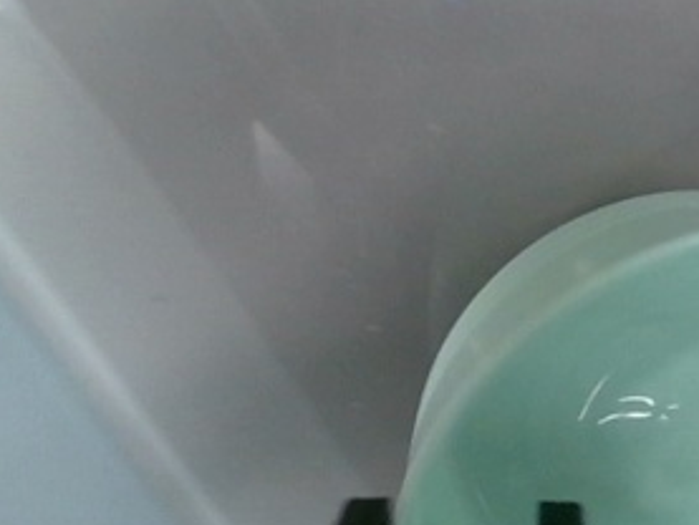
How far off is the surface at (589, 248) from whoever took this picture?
Maybe 0.177 m.
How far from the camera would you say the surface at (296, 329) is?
It's 0.214 m away.
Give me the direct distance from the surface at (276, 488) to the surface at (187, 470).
Looks like 0.020 m.
